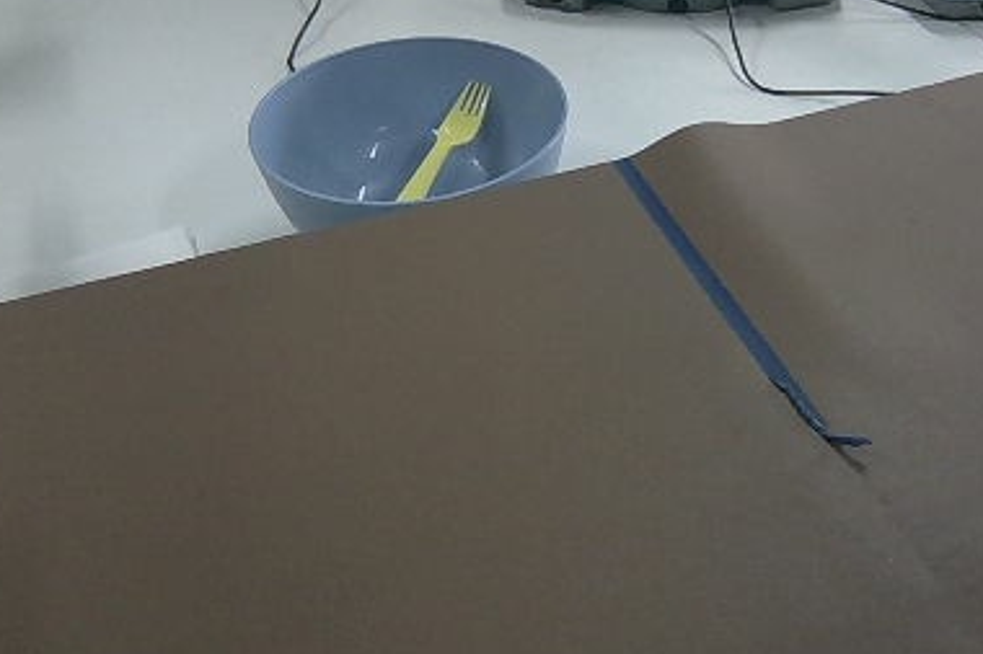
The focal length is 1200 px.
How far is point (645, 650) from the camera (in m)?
0.429
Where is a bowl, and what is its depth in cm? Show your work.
Location: (342, 130)
Edges: (255, 156), (560, 87)
Size in pixels = sqrt((560 - 255)^2 + (156 - 87)^2) = 313 px
Real size ≈ 19.2 cm
Distance from the camera = focal length * real size / size in pixels = 1200 * 19.2 / 313 = 73.6 cm
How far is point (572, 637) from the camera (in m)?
0.435
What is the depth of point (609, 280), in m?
0.593
